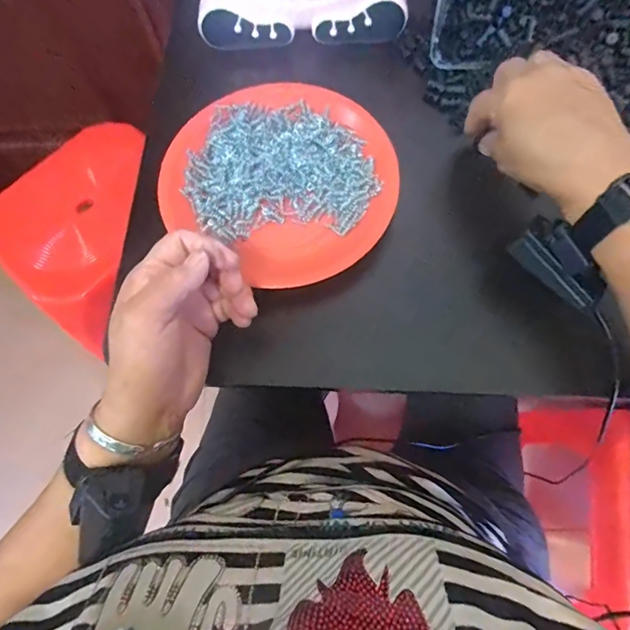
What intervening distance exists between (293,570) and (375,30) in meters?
0.455

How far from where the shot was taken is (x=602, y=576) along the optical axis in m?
0.578

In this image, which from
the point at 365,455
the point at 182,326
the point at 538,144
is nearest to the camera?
the point at 182,326

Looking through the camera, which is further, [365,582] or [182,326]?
[182,326]

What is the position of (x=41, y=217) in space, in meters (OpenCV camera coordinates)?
(-0.435, -0.155, 0.717)

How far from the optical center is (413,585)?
0.199 metres

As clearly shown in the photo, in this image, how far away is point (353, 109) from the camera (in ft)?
1.275

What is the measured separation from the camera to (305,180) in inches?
15.33

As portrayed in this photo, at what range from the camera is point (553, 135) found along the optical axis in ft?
0.988

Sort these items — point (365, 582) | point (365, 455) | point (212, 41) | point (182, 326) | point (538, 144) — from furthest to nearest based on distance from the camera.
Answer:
point (212, 41) → point (365, 455) → point (538, 144) → point (182, 326) → point (365, 582)

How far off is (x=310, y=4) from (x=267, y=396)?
1.346 ft

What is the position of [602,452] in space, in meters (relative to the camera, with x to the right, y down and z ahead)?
(0.387, 0.185, 0.606)

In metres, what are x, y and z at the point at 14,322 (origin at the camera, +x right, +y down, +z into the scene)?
(-0.830, 0.019, 1.244)

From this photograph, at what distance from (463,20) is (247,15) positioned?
0.198 meters

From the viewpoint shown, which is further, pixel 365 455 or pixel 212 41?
pixel 212 41

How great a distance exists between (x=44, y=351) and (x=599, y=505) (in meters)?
1.353

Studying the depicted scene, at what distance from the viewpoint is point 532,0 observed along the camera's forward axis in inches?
15.64

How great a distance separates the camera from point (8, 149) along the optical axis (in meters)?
1.149

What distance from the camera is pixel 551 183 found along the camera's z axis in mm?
310

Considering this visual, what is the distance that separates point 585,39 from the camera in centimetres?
39.1

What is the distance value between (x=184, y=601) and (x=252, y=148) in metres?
0.335

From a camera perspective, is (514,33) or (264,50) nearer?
(514,33)

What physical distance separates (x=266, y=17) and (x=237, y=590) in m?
0.463
